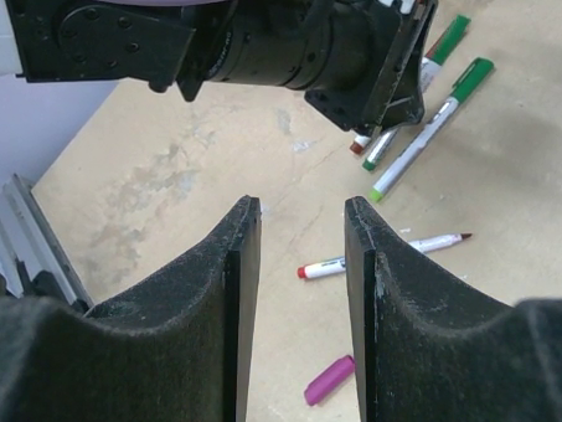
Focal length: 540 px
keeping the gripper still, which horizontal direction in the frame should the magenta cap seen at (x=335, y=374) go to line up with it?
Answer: left
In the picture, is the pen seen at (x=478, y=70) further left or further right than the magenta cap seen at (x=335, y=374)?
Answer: right
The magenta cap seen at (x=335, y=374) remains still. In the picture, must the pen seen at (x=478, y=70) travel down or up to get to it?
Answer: down
